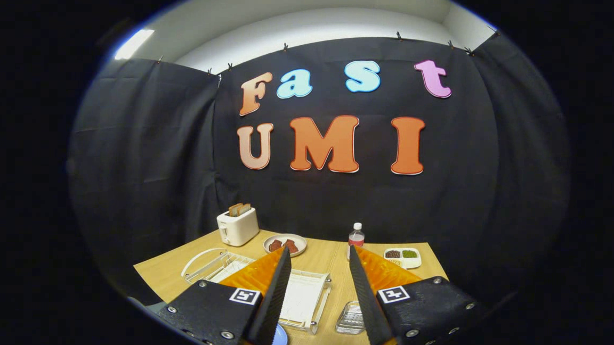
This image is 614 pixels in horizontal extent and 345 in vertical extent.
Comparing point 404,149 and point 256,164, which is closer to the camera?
point 404,149

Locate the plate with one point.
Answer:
[277,341]

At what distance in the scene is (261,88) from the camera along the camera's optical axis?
0.951 m

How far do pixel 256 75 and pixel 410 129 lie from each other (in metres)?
1.018

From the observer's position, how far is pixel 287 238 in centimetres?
77.1

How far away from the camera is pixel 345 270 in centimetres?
52.3

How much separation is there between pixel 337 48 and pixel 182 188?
140.4cm

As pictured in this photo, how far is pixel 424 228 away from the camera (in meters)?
0.633

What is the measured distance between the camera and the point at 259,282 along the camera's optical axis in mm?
85

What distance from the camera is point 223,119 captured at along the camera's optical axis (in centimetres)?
110.6

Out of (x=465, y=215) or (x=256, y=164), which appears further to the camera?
(x=256, y=164)

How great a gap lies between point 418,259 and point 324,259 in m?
0.373

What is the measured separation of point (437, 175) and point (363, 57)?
0.769m

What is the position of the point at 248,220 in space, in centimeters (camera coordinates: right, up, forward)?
(-28.1, -25.8, 76.4)

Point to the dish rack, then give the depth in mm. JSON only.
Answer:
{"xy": [305, 297], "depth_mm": 381}

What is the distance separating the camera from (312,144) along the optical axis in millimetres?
830

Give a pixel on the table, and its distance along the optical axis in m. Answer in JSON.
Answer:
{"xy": [329, 257], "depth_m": 0.616}

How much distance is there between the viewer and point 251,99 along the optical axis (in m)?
0.988

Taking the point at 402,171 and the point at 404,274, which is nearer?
the point at 404,274

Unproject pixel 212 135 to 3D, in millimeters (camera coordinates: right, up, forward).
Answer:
(-719, 322, 1157)

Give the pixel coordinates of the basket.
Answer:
(350, 319)
